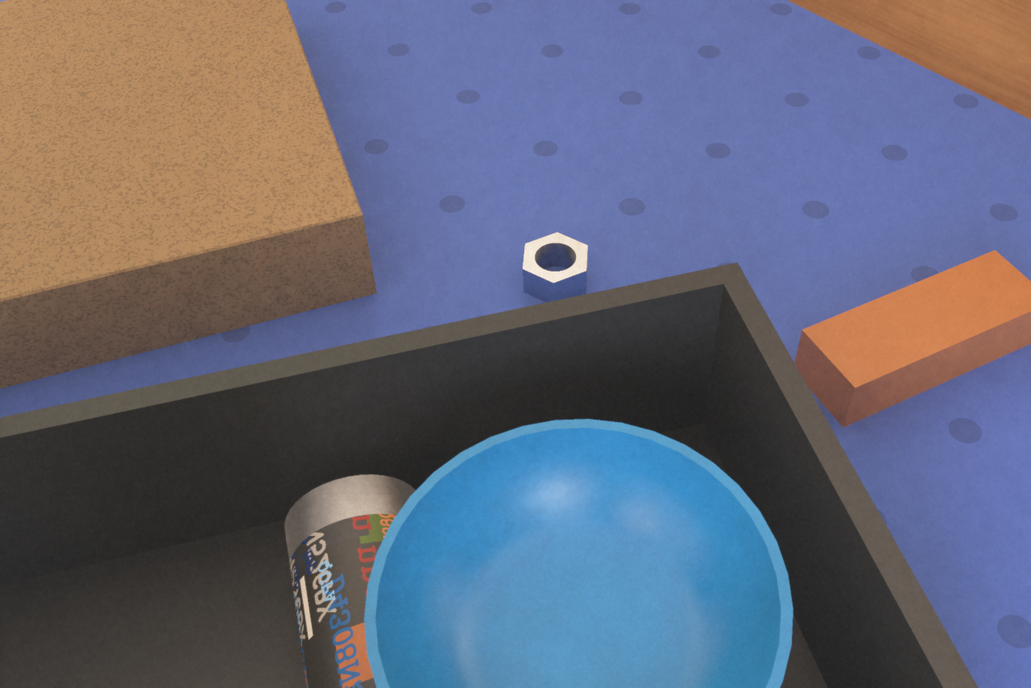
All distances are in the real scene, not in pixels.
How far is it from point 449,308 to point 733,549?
18.5 centimetres

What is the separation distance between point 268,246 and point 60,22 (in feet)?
0.637

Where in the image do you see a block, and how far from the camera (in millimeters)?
[916, 337], 410 millimeters

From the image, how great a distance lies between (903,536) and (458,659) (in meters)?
0.163

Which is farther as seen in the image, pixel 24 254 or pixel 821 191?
pixel 821 191

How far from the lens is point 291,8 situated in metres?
0.615

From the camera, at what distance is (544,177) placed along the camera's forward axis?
0.513 m

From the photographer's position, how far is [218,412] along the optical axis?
1.124ft

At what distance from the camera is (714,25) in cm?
59.0

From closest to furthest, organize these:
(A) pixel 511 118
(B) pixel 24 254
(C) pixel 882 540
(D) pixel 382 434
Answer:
(C) pixel 882 540 → (D) pixel 382 434 → (B) pixel 24 254 → (A) pixel 511 118

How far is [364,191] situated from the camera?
511 mm

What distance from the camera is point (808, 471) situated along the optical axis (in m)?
0.322

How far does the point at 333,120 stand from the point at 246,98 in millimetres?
67

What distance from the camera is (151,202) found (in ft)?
1.449

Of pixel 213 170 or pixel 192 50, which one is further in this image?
pixel 192 50

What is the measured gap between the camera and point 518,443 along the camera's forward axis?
0.327m

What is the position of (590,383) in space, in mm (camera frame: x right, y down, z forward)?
(25, 13, 378)

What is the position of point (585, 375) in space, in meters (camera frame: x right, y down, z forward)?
(0.023, 0.011, 0.375)
